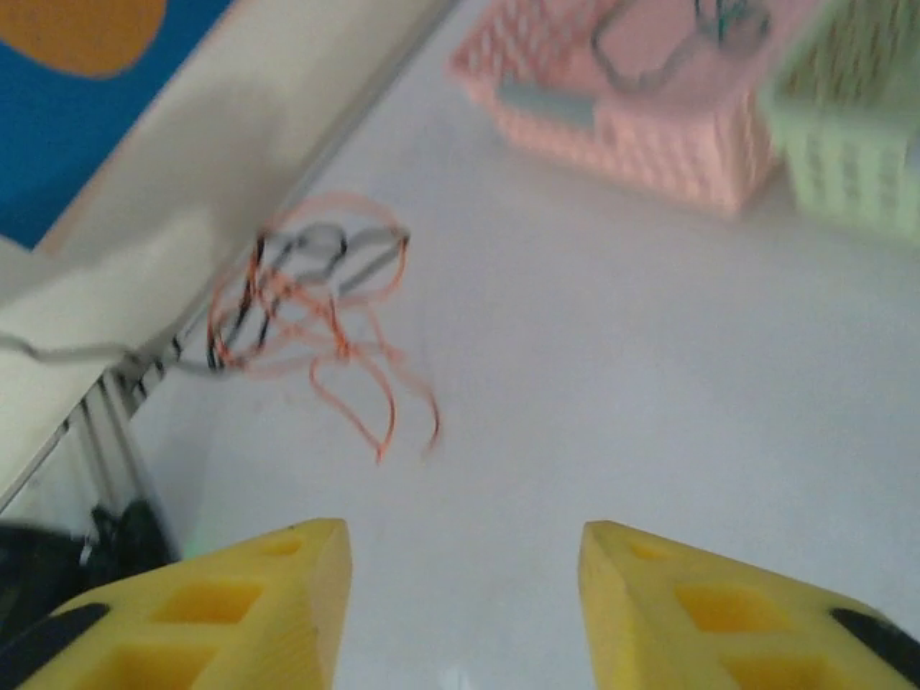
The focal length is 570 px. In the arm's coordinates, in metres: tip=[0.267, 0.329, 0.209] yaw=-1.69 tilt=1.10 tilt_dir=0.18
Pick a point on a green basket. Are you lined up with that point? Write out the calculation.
Green basket: pixel (870, 63)
Going straight down, the gripper lands at: (688, 633)
Offset right in the image ≈ 0.140 m
Offset up in the image ≈ 0.244 m
Image right, in the arm's axes = (cos(yaw), sin(yaw)) = (cos(-1.69), sin(-1.69)) = (-0.119, -0.993)
Image up, in the arm's axes = (-sin(yaw), cos(yaw)) = (0.993, -0.119)
Move = offset right · image right + offset up · image up = 0.140 · (-0.119, -0.993) + 0.244 · (0.993, -0.119) = (0.226, -0.168) m
Target = tip + move = (0.267, 0.329) + (0.226, -0.168) = (0.493, 0.161) m
Length of the move = √(0.226² + (-0.168)²) = 0.282 m
Lined up (within 0.02 m)? 0.282 ≥ 0.02, so no
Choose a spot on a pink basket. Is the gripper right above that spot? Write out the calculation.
Pink basket: pixel (687, 140)
Going straight down, the gripper lands at: (688, 633)
Offset right in the image ≈ 0.052 m
Offset up in the image ≈ 0.198 m
Image right, in the arm's axes = (cos(yaw), sin(yaw)) = (cos(-1.69), sin(-1.69)) = (-0.119, -0.993)
Image up, in the arm's axes = (-sin(yaw), cos(yaw)) = (0.993, -0.119)
Move = offset right · image right + offset up · image up = 0.052 · (-0.119, -0.993) + 0.198 · (0.993, -0.119) = (0.190, -0.075) m
Target = tip + move = (0.267, 0.329) + (0.190, -0.075) = (0.457, 0.254) m
Length of the move = √(0.190² + (-0.075)²) = 0.204 m
Lined up (within 0.02 m)? 0.204 ≥ 0.02, so no
